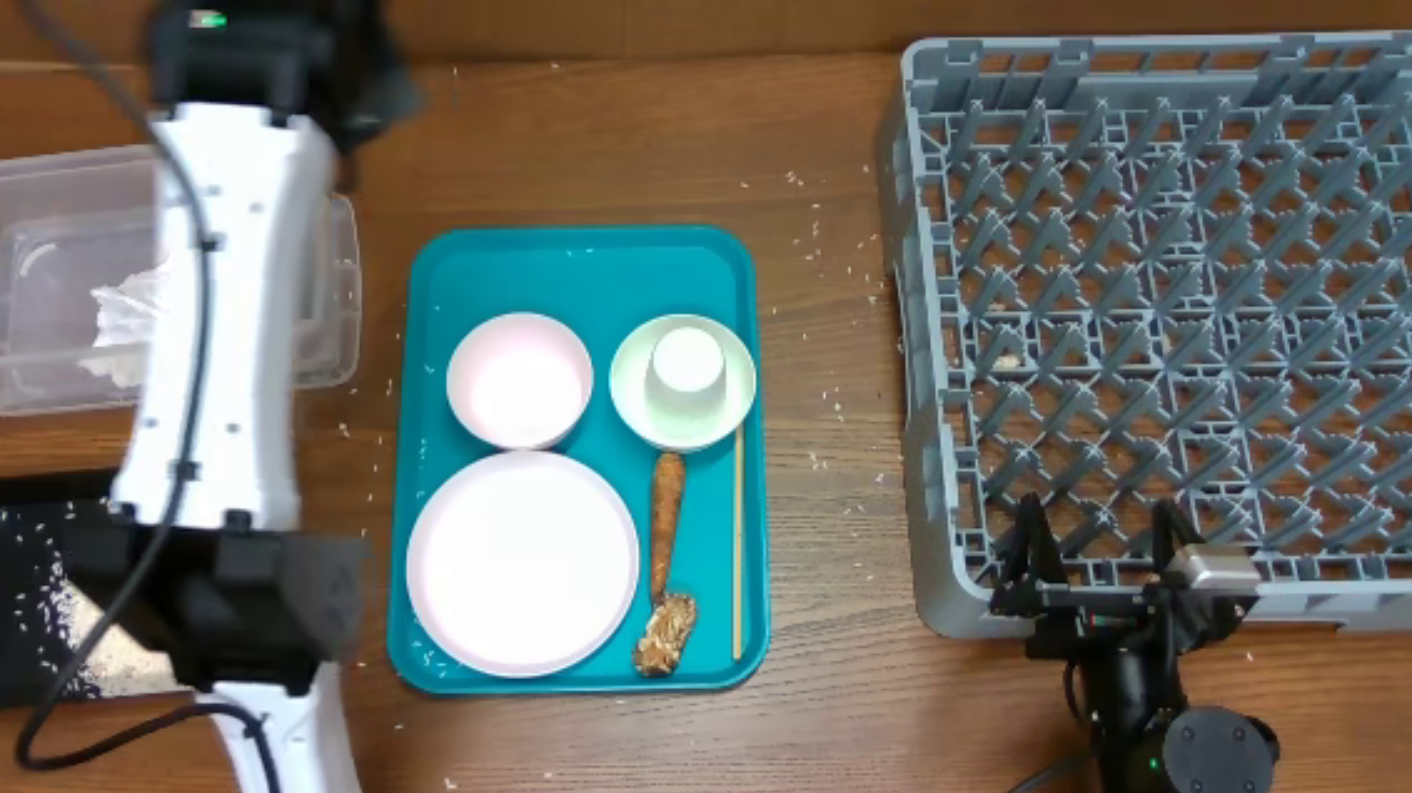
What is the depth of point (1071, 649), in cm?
71.2
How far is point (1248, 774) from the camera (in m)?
0.583
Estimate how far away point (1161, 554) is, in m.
0.754
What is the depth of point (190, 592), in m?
0.521
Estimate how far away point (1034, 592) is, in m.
0.682
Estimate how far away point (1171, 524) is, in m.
0.742
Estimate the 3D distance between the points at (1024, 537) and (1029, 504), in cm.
2.3
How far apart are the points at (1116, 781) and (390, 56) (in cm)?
59.9
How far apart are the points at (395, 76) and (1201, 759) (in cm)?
58.1
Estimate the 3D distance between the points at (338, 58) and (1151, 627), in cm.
54.9
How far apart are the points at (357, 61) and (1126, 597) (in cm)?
52.5
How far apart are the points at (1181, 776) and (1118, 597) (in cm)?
12.9
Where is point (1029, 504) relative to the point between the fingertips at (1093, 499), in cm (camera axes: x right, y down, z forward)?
-4.9, 0.2, -1.9
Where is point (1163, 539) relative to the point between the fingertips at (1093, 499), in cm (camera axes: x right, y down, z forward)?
4.7, 2.6, 0.2
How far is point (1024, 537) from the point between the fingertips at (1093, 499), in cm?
5.6
